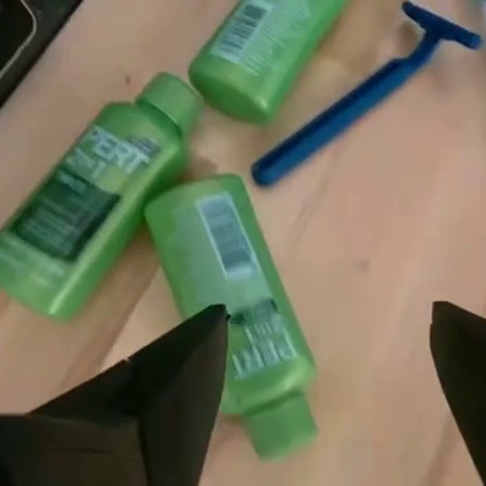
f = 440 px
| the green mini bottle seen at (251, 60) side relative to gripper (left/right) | Left. |
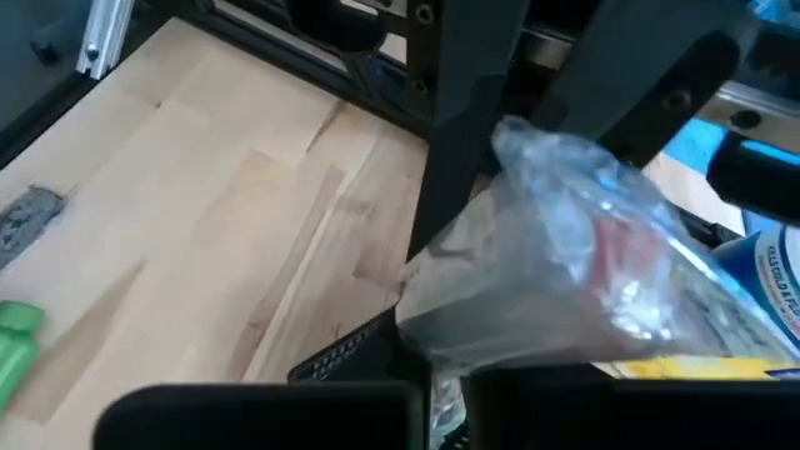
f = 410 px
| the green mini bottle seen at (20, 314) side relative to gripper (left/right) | Left. |
